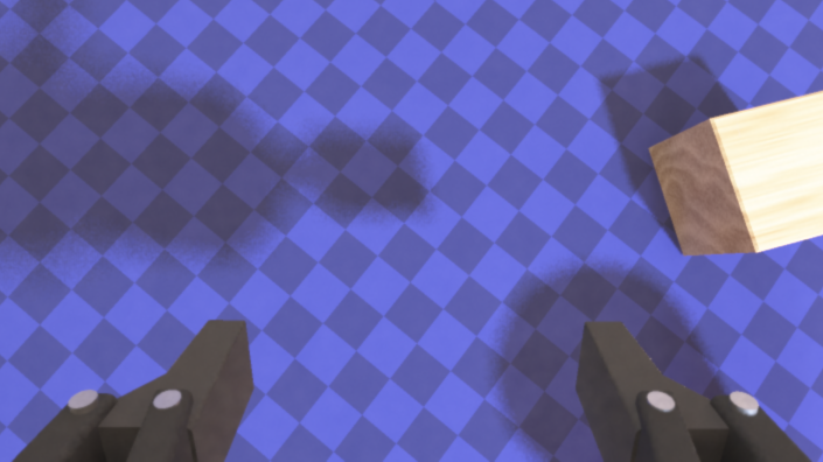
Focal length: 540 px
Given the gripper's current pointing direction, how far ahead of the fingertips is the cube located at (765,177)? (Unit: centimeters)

Approx. 6.4 cm.

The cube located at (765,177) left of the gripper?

No

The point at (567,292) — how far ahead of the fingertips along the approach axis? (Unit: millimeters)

83 mm along the approach axis.

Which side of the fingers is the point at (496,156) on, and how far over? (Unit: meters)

It comes to 0.034 m to the right.

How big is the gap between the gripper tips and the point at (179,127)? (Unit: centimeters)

Roughly 15.0 cm.

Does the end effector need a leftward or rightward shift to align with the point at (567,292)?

That's right.

